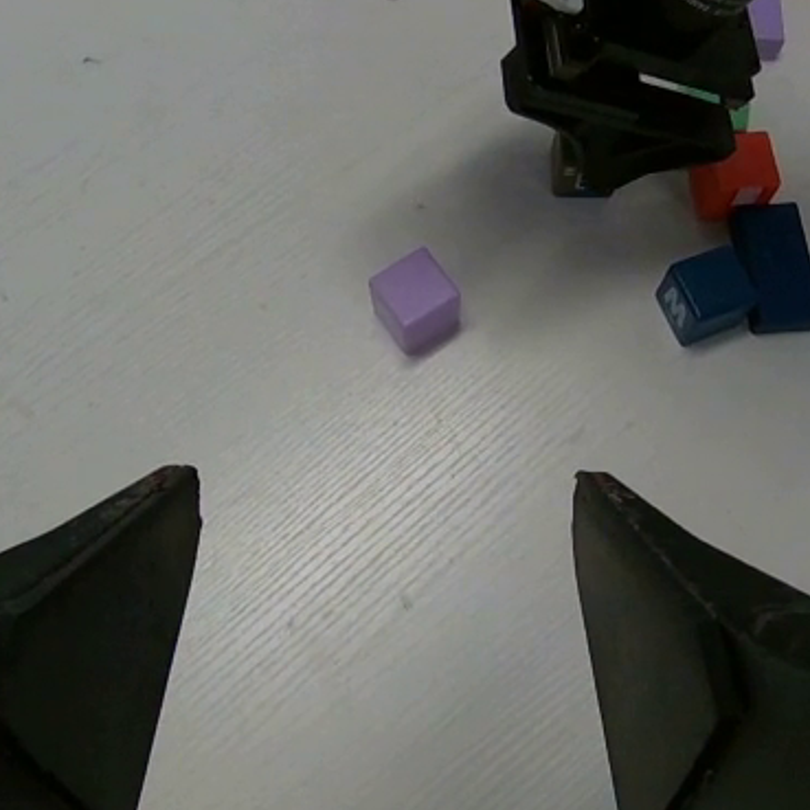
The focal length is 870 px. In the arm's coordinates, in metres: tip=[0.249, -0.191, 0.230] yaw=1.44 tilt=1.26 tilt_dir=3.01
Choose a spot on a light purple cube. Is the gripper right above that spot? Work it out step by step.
Light purple cube: at (415, 297)
Where the gripper would land: (402, 630)
Offset right in the image ≈ 0.005 m
Offset up in the image ≈ 0.136 m
Image right, in the arm's axes = (cos(yaw), sin(yaw)) = (cos(1.44), sin(1.44)) = (0.130, 0.991)
Image up, in the arm's axes = (-sin(yaw), cos(yaw)) = (-0.991, 0.130)
Move = offset right × image right + offset up × image up = 0.005 × (0.130, 0.991) + 0.136 × (-0.991, 0.130) = (-0.134, 0.023) m
Target = tip + move = (0.249, -0.191) + (-0.134, 0.023) = (0.115, -0.168) m
Length of the move = √((-0.134)² + 0.023²) = 0.136 m
Lined up (within 0.02 m)? 0.136 ≥ 0.02, so no
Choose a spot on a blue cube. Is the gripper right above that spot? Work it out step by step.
Blue cube: at (703, 295)
Where the gripper would land: (402, 630)
Offset right in the image ≈ 0.129 m
Offset up in the image ≈ 0.136 m
Image right, in the arm's axes = (cos(yaw), sin(yaw)) = (cos(1.44), sin(1.44)) = (0.130, 0.991)
Image up, in the arm's axes = (-sin(yaw), cos(yaw)) = (-0.991, 0.130)
Move = offset right × image right + offset up × image up = 0.129 × (0.130, 0.991) + 0.136 × (-0.991, 0.130) = (-0.118, 0.146) m
Target = tip + move = (0.249, -0.191) + (-0.118, 0.146) = (0.131, -0.045) m
Length of the move = √((-0.118)² + 0.146²) = 0.188 m
Lined up (within 0.02 m)? 0.188 ≥ 0.02, so no
